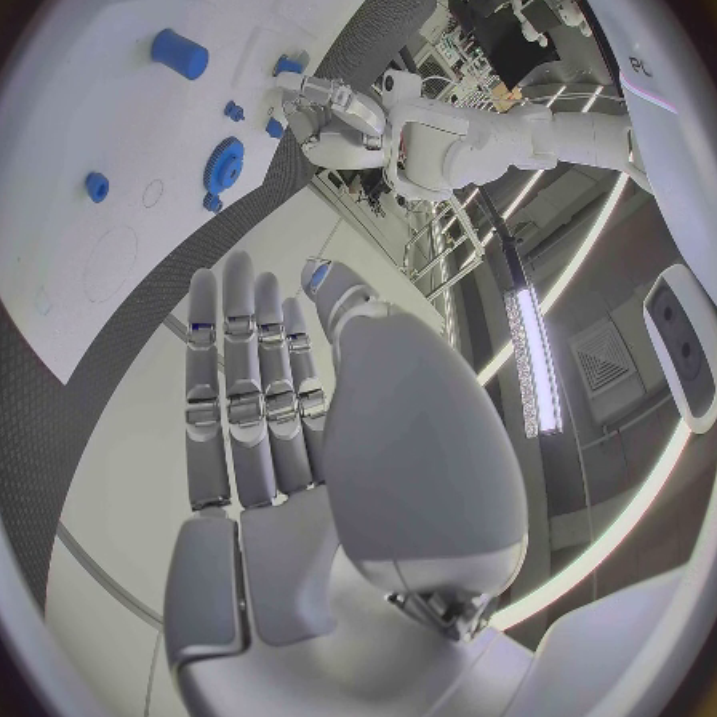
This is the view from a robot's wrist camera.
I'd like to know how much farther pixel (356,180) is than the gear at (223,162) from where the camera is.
Measured from the camera, pixel (356,180) sits behind the gear at (223,162) by 172.0 centimetres.
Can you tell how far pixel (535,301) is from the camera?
From the lens, pixel (535,301) is about 54.5 centimetres away.
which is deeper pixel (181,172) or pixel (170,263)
Of pixel (181,172) and pixel (170,263), the one farther from the camera is pixel (170,263).
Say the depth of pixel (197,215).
The range from the camera to pixel (197,215) is 21.7 centimetres.
